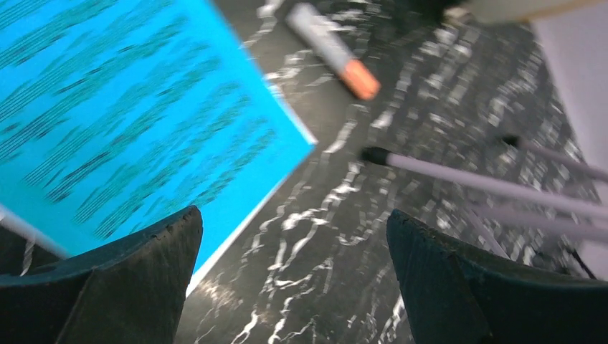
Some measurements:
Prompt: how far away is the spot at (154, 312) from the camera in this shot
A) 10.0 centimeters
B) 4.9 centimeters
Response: A

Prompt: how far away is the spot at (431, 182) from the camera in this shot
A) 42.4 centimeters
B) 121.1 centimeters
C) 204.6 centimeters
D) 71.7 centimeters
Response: A

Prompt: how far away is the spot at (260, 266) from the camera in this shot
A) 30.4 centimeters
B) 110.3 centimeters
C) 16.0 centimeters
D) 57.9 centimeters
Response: A

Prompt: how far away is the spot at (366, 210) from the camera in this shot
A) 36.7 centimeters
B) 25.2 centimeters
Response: A

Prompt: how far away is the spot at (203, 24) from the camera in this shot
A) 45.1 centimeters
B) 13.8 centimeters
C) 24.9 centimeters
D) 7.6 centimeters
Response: C

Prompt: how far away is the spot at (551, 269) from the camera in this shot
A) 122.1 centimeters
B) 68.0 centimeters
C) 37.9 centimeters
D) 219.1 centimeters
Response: B

